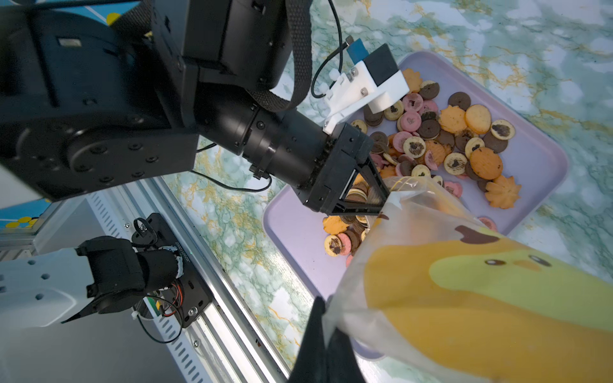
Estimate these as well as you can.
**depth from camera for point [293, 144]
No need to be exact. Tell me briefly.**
The depth is 17 cm.

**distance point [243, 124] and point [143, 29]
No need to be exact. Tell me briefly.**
Looks like 8 cm.

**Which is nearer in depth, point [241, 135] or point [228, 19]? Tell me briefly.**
Point [228, 19], by the look of it.

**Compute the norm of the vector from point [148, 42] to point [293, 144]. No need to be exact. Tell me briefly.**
approx 11 cm

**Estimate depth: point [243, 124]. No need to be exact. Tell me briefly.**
It's 16 cm away.

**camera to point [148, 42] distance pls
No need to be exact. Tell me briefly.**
Depth: 13 cm.

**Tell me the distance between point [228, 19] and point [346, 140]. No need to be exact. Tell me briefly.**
approx 10 cm

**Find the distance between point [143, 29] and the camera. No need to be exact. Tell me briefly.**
About 13 cm from the camera.

